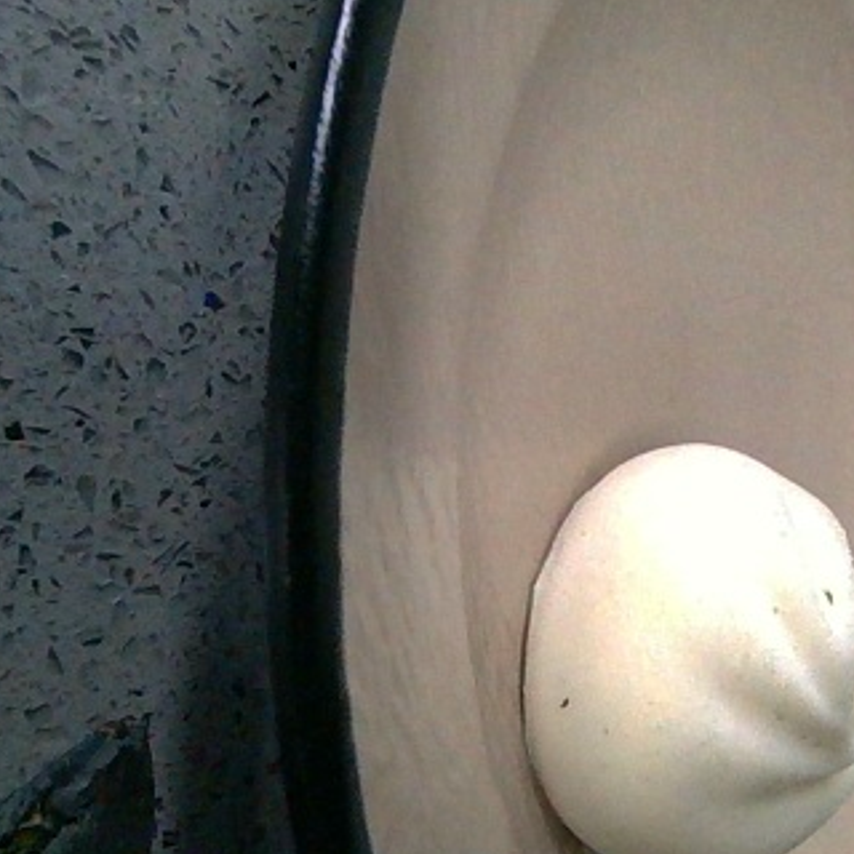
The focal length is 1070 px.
Moving the cream-white bun away from the photo's centre by pushing: which side is the pusher on, left or right? Left
To push the cream-white bun off the nearer of the photo's left and right edges, which side of it do I poke, right or left? Left
